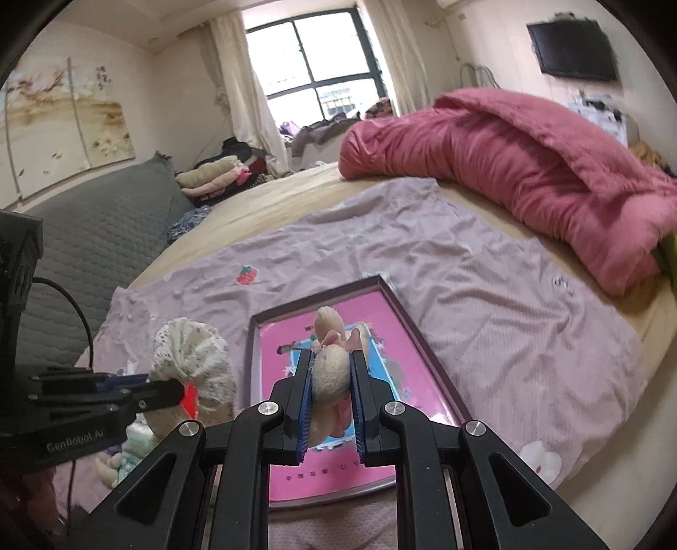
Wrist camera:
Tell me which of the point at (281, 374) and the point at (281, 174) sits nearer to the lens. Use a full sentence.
Between the point at (281, 374) and the point at (281, 174), the lens is nearest to the point at (281, 374).
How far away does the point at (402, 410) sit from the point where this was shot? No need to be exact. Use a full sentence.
The camera sees the point at (402, 410) at a depth of 3 in.
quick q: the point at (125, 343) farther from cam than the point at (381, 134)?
no
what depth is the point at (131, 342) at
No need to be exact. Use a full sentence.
From where the picture was taken, the point at (131, 342) is about 21 in away.
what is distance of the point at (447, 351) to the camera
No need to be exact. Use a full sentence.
From the viewpoint of this photo, the point at (447, 351) is 11 in away.
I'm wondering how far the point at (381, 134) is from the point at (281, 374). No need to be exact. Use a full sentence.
A straight line from the point at (281, 374) to the point at (381, 134) would be 40 in long.
